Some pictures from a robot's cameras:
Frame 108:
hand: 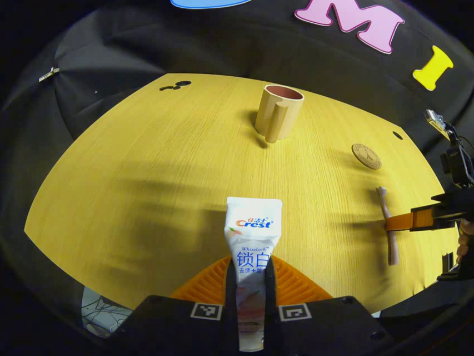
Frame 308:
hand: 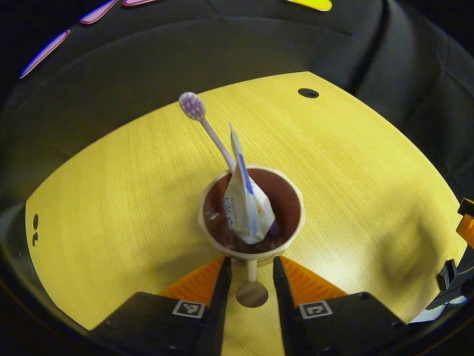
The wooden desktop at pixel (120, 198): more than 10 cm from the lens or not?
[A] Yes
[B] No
A
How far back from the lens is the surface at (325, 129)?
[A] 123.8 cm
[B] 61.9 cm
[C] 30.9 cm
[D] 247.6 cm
C
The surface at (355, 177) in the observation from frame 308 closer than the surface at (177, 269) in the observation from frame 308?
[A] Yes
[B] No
B
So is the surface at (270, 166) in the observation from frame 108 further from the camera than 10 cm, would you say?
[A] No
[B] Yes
B
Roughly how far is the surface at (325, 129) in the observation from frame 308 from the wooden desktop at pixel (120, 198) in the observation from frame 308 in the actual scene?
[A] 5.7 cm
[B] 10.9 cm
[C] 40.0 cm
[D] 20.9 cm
C
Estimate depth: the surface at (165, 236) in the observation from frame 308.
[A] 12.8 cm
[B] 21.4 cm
B
